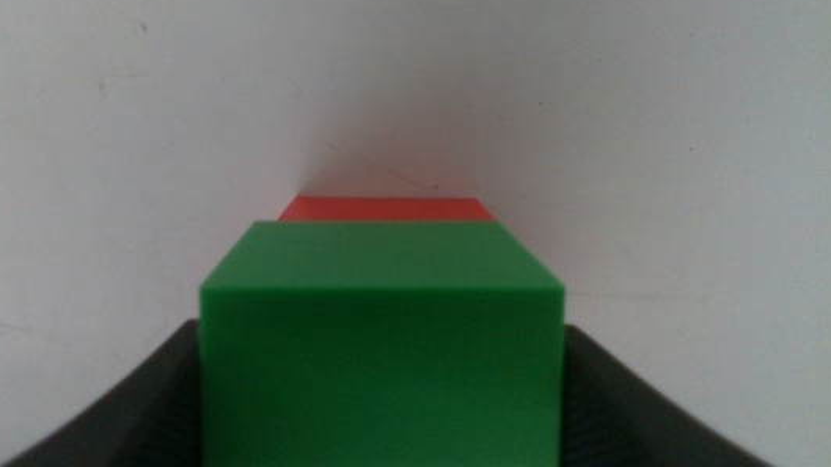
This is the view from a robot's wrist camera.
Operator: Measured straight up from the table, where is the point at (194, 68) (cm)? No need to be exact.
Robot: ~0 centimetres.
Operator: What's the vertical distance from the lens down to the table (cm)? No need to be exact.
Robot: ~19 centimetres.
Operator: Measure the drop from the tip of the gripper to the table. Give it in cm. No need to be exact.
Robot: ~7 centimetres.
